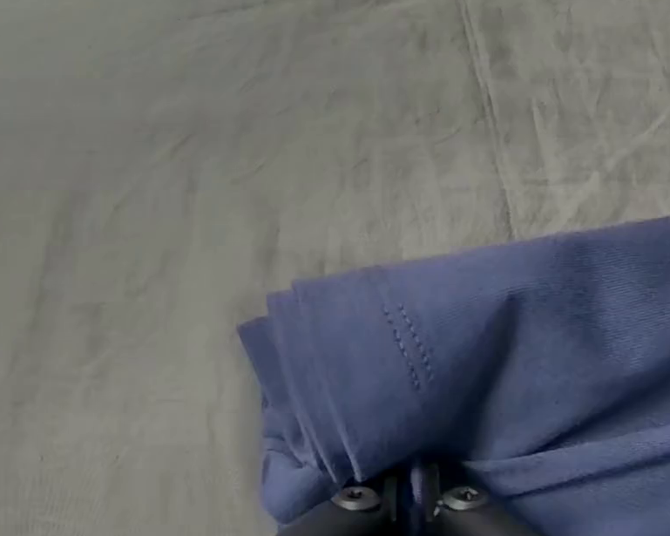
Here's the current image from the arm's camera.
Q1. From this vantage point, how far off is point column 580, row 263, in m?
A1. 0.100 m or so.

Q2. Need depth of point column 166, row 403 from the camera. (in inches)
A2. Looks like 4.8 in.

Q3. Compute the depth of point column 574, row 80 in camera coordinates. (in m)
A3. It's about 0.164 m away.

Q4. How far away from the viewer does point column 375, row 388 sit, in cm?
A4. Around 9.9 cm.

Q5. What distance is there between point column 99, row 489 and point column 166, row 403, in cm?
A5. Just about 3.0 cm.

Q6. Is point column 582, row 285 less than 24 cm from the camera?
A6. Yes

